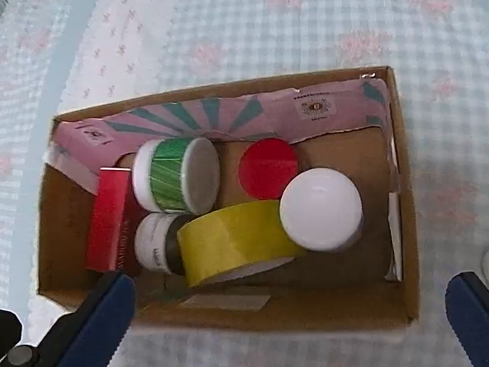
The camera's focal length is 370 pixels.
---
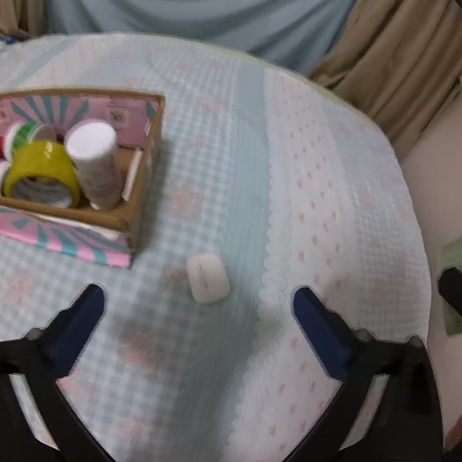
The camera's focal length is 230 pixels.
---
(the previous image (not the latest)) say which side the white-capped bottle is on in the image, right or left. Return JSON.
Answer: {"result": "right"}
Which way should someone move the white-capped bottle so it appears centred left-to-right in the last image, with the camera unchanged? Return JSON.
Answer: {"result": "right"}
